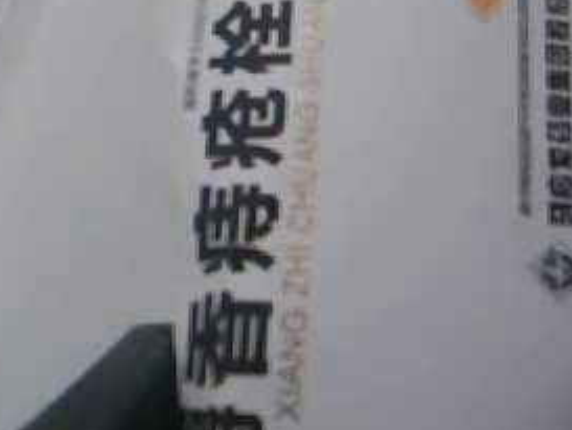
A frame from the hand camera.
<question>Can you see the white medicine box?</question>
<answer>Yes</answer>
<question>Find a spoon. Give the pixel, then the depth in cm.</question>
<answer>Not in this picture</answer>
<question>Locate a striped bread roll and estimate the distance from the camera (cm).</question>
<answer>Striped bread roll not found</answer>
<question>camera to the spot at <22, 11> distance pls</question>
<answer>25.1 centimetres</answer>
